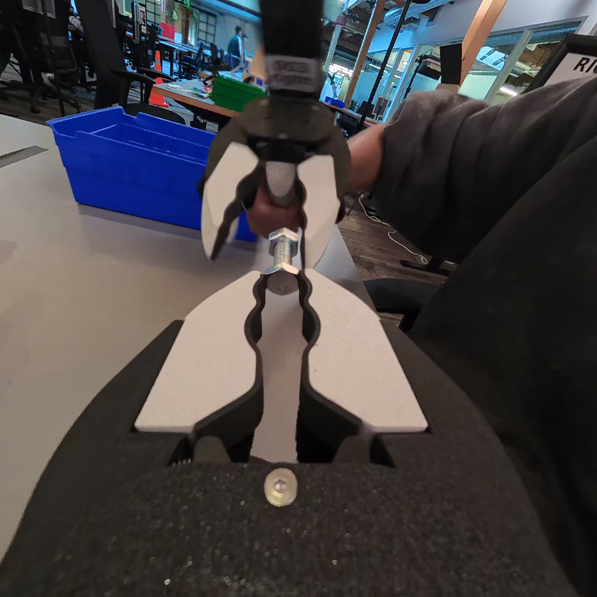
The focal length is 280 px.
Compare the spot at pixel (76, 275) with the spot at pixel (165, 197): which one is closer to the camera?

the spot at pixel (76, 275)

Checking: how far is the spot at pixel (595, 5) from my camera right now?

126.5 inches

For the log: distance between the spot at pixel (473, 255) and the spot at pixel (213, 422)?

15.1 inches

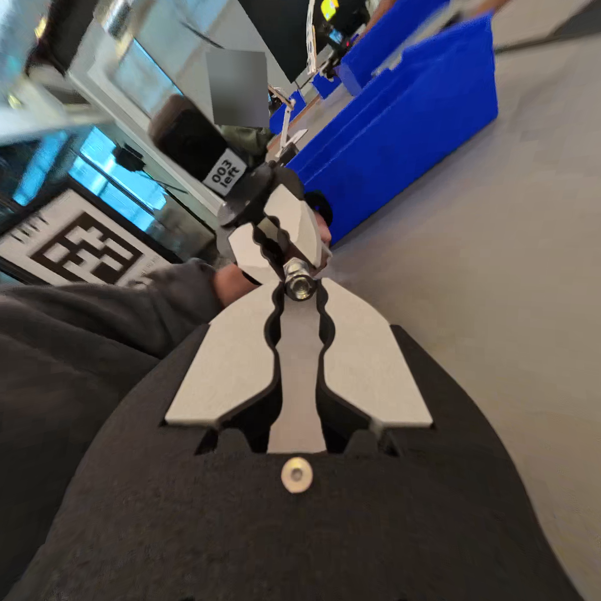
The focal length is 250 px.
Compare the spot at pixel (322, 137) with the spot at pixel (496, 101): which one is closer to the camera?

the spot at pixel (496, 101)

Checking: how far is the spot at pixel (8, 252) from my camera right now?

19.8 inches

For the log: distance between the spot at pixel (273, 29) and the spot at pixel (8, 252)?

148.2 inches

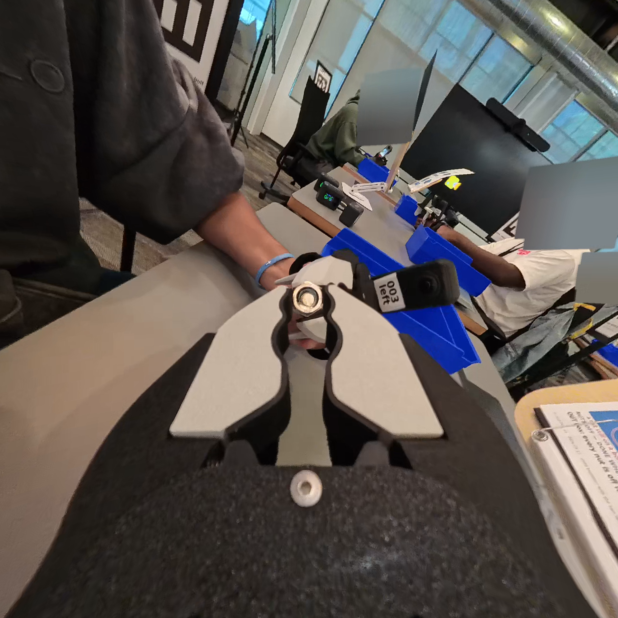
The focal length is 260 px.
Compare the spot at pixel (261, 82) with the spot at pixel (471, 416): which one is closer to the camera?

the spot at pixel (471, 416)

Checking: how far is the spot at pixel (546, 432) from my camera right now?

10.5 inches

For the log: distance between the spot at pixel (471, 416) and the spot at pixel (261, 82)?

214.5 inches

